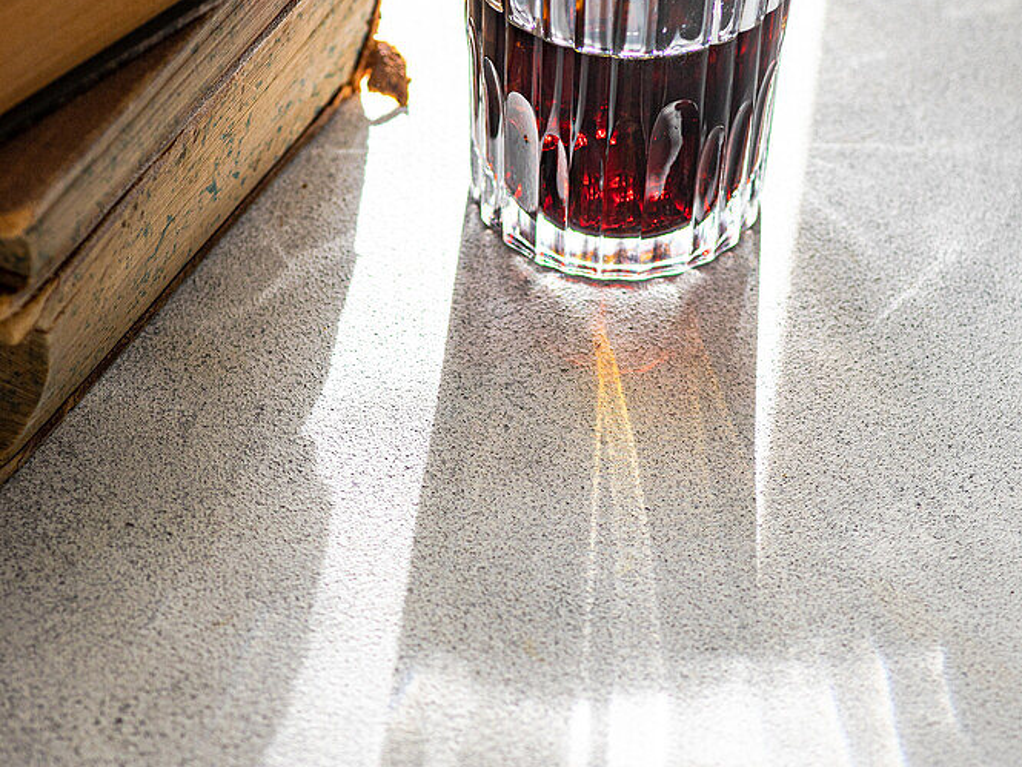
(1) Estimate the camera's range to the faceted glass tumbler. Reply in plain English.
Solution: It's about 0.584 m away.
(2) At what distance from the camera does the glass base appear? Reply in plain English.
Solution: Its depth is about 0.628 m.
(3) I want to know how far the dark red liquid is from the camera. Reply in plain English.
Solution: I'd estimate 0.594 m.
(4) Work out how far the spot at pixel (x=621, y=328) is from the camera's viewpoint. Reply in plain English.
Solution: 0.631 m, roughly.
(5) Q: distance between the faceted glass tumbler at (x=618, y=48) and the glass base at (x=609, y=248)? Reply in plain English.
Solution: Straight line: 0.063 m.
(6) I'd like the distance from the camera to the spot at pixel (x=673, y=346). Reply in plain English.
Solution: Estimated at 0.626 m.
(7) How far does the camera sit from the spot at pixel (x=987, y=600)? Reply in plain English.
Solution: Maybe 0.576 m.
